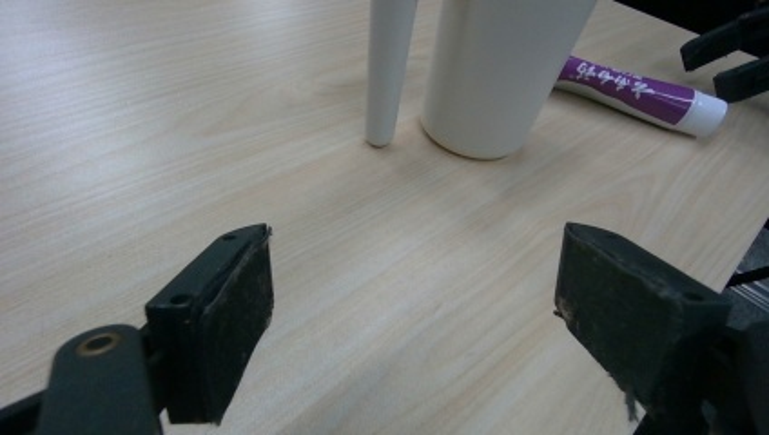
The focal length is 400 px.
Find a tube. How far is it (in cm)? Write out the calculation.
Location: (641, 93)
Endpoints: (635, 116), (646, 76)
Size in pixels = sqrt((646 - 635)**2 + (116 - 76)**2) = 41 px
Physical size ~ 2.8 cm
Distance = focal length * physical size / size in pixels = 400 * 2.8 / 41 = 27.3 cm
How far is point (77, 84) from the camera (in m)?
0.242
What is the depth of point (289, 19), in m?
0.342
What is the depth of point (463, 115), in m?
0.221
